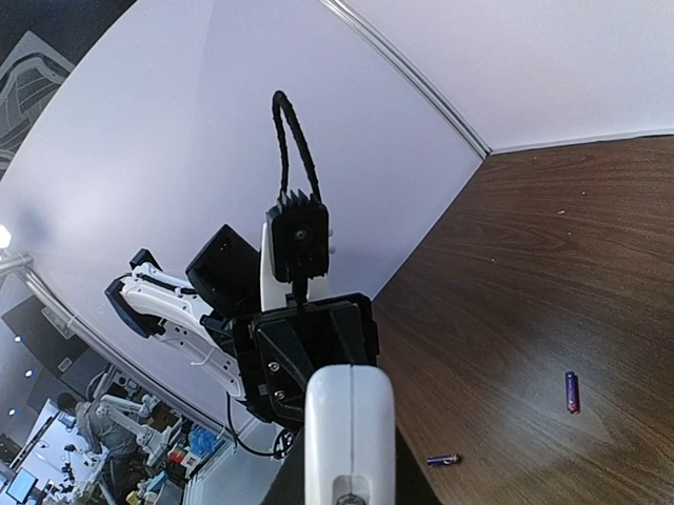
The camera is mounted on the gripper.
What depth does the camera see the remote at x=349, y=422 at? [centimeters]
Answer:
The remote at x=349, y=422 sits about 6.0 cm away.
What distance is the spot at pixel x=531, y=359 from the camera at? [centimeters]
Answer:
Close to 36.9 cm.
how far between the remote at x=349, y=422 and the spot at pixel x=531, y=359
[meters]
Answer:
0.393 m or so.
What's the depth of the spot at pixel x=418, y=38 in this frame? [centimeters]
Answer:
It's 70.9 cm away.
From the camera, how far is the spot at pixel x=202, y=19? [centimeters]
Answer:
I'd say 69.9 cm.
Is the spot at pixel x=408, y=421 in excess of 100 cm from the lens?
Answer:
no
